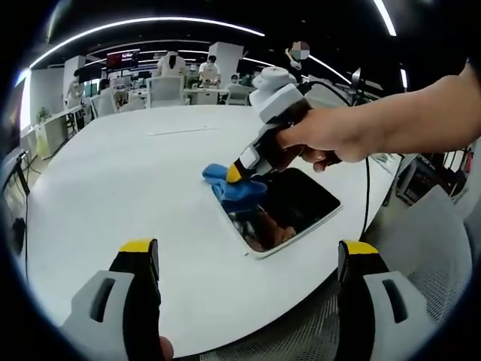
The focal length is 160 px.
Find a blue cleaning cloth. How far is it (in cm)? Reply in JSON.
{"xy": [237, 197], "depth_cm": 25.5}
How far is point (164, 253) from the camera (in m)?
0.172
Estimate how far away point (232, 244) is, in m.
0.208
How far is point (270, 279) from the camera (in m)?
0.170
